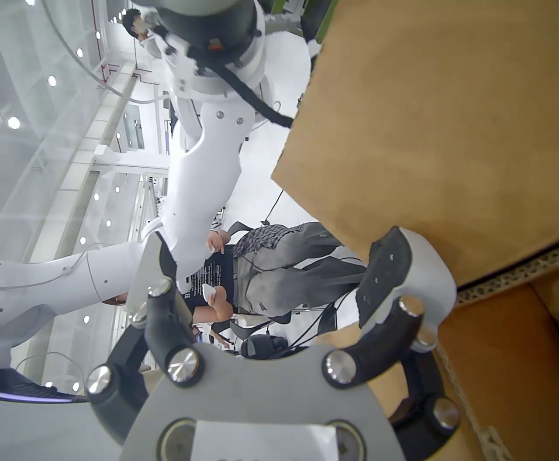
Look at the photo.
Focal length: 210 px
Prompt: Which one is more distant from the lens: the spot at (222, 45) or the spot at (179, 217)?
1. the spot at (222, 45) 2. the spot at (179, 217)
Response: 2

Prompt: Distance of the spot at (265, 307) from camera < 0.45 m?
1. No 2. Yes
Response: 1

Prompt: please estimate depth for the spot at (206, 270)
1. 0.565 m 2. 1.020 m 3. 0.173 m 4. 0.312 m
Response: 2

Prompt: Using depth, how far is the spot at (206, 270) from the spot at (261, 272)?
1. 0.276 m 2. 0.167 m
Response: 1

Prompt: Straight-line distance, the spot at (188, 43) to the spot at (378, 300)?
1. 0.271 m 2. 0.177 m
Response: 2

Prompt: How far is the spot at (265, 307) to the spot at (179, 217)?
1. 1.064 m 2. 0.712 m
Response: 2

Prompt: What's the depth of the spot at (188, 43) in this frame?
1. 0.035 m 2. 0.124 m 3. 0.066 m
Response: 2

